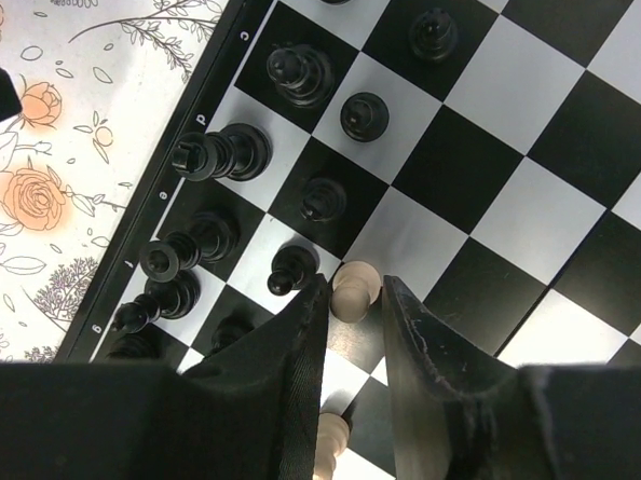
how far left or right do the fingers have to go to be in line with the pawn at 358,280
Report lengths in centimetres. 0.1 right
Is the fingertip distance to the glossy checkered board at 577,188 shorter than 6 centimeters? nope
